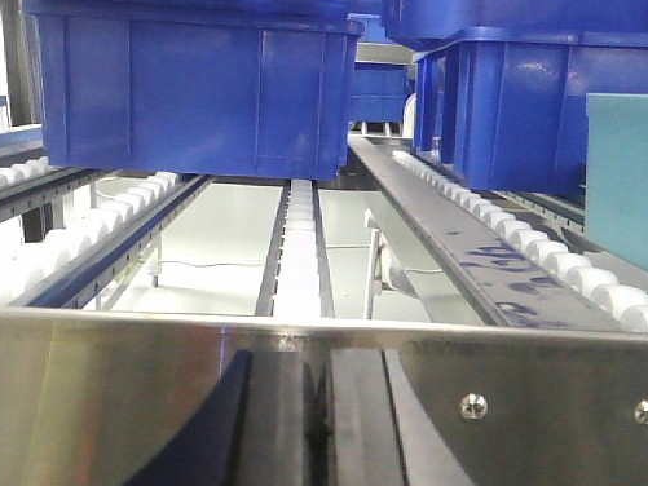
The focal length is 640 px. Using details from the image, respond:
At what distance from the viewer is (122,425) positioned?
0.702 ft

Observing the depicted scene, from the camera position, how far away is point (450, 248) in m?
0.442

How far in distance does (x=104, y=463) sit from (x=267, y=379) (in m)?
0.139

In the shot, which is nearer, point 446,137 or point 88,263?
point 88,263

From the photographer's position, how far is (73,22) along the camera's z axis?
636mm

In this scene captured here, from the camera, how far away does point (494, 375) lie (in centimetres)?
22.4

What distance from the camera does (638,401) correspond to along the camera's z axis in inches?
9.01

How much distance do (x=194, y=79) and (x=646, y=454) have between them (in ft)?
1.799

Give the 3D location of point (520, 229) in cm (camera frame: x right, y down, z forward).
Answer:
(14.8, -1.1, 48.7)

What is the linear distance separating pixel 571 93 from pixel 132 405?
569 millimetres

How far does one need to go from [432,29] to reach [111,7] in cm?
37.0

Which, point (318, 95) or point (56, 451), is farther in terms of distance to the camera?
point (318, 95)

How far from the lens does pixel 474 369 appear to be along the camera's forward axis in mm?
223

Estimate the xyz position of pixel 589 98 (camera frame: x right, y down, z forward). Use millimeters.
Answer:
(197, -108, 479)

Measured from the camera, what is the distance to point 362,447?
8.6 cm

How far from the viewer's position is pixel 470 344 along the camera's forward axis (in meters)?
0.222

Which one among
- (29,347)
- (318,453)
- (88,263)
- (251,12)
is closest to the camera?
(318,453)

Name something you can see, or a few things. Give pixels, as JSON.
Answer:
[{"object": "empty roller lane", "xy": [300, 251]}]
